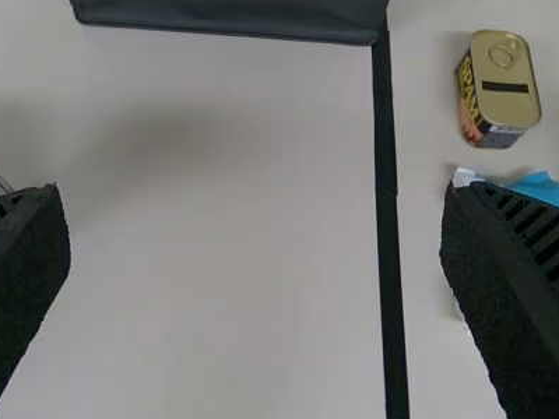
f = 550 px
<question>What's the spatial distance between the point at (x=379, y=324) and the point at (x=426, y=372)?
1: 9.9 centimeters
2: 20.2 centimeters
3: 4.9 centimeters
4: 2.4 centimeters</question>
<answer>3</answer>
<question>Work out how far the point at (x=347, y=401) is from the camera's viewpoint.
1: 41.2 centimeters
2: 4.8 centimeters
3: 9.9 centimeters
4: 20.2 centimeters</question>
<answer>1</answer>
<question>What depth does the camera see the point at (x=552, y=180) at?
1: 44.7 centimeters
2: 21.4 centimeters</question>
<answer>1</answer>
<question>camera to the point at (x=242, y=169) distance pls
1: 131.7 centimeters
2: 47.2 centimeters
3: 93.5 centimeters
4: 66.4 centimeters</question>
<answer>2</answer>
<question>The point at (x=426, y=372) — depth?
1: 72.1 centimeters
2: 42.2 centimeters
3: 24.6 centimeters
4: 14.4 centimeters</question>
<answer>2</answer>
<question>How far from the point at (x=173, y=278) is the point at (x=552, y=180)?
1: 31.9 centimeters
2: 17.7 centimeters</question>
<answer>1</answer>
